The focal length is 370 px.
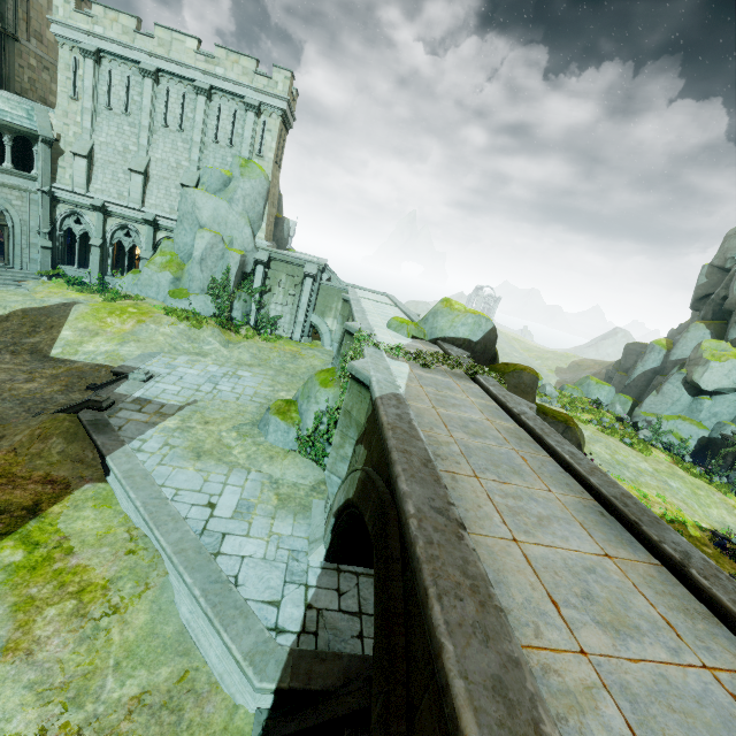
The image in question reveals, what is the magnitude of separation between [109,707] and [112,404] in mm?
9641

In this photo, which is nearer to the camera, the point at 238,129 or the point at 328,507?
the point at 328,507

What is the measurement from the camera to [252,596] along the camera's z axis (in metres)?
8.03

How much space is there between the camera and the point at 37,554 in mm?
8633

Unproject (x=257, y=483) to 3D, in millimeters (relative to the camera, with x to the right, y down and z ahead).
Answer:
(-3496, 3641, 11594)

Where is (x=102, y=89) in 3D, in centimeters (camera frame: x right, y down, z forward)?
(-1657, -1743, 2300)

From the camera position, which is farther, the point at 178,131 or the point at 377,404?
the point at 178,131

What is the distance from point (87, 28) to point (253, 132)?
1054 cm

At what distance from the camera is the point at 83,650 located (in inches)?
284

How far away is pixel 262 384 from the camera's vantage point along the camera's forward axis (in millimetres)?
19031

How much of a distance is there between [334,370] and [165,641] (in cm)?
931

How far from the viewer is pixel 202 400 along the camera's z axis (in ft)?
51.6

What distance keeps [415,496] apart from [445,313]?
40.4 feet

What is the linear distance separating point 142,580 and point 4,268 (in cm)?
2637

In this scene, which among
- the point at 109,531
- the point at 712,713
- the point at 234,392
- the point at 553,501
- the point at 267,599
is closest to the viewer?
the point at 712,713

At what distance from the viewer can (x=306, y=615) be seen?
26.0ft

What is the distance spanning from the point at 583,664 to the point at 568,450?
4.67 meters

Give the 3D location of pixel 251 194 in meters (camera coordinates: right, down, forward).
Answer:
(-7.76, -11.50, 24.45)

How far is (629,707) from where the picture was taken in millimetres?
2846

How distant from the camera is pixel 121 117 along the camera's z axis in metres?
23.5

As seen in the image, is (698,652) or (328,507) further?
(328,507)

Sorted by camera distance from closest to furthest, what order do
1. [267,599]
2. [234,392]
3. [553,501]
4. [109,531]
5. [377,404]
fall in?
[553,501] < [377,404] < [267,599] < [109,531] < [234,392]

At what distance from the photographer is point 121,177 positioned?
2430 cm
